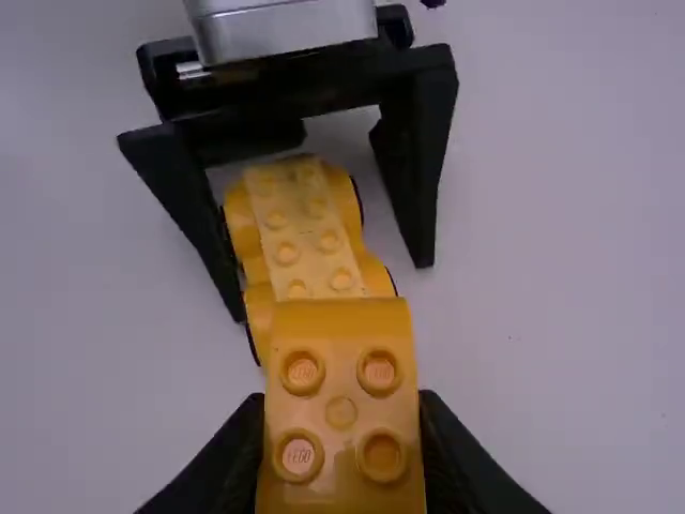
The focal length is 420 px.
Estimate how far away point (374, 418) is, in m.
0.087
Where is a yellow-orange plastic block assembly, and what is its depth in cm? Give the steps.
Pixel: (340, 431)
Edge pixels: (265, 405), (417, 405)
Size in the image = 417 - 265 = 152 px
Real size ≈ 3.2 cm
Distance from the camera = focal length × real size / size in the image = 420 × 3.2 / 152 = 8.8 cm
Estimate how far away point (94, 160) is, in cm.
22.2
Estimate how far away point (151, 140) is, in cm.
13.9
